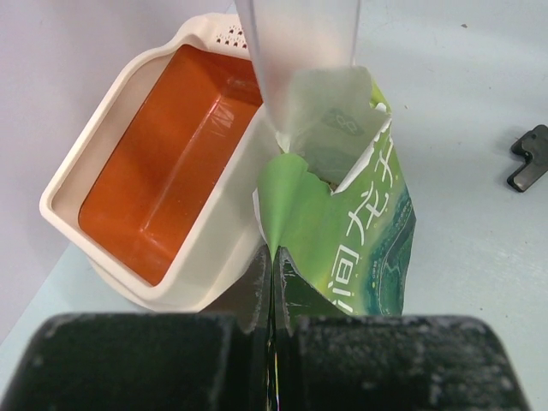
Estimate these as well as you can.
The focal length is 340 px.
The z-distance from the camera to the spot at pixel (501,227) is 36.6 centimeters.
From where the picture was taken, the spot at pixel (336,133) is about 21.8 centimeters away.
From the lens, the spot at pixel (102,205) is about 48.6 centimeters away.
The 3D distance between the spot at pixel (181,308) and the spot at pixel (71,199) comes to 22.8 centimeters.
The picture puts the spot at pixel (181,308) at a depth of 34.4 centimeters.
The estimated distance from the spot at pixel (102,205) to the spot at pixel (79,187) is 5.0 centimeters.
